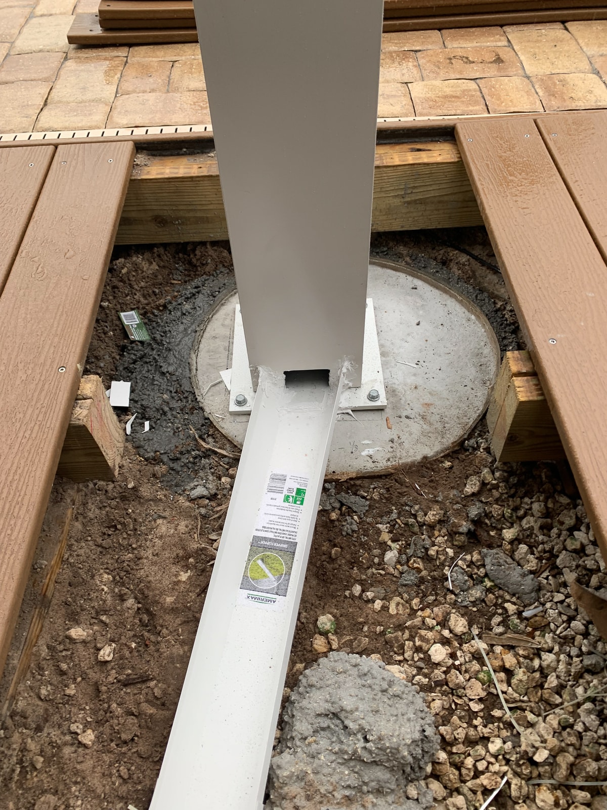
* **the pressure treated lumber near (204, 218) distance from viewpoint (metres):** 1.59
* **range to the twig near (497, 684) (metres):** 1.17
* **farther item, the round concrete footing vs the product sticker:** round concrete footing
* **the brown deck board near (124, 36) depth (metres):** 1.75
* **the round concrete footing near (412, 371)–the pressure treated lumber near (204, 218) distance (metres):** 0.46
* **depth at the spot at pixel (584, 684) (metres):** 1.16
